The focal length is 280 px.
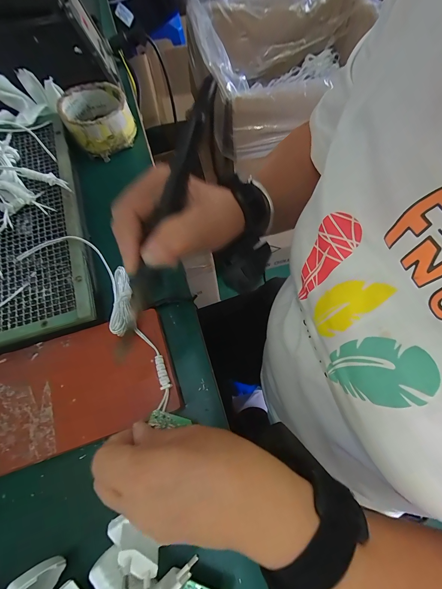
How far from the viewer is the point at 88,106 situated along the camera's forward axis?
1.335 ft

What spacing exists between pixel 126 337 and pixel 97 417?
0.233ft

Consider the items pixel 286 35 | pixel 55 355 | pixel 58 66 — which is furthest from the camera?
pixel 286 35

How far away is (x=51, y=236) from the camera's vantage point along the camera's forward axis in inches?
12.06

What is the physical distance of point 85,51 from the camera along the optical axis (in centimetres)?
35.9

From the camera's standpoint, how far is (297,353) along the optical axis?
0.830 ft

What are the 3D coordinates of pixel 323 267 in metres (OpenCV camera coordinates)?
(0.071, -0.017, 0.187)

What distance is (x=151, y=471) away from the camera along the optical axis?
5.52 inches

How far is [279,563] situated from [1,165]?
41.3cm

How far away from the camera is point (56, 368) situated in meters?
0.254

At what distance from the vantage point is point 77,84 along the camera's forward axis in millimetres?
388

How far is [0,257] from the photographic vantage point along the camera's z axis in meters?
0.299

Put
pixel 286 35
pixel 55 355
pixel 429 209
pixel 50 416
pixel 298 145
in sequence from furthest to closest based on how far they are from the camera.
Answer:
pixel 286 35, pixel 298 145, pixel 55 355, pixel 50 416, pixel 429 209

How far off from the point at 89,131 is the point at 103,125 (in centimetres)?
1.7

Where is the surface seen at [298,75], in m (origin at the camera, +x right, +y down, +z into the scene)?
(0.236, -0.639, 0.860)

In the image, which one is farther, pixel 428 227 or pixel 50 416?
pixel 50 416

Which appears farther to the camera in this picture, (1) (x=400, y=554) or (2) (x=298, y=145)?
(2) (x=298, y=145)

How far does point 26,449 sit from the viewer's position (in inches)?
8.85

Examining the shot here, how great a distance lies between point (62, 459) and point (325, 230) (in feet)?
0.902

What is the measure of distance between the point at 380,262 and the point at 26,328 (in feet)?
0.933

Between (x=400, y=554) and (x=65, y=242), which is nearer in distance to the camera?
(x=400, y=554)

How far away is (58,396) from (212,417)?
13.4cm

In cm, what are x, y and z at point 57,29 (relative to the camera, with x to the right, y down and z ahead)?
(-17.3, -28.3, 34.1)
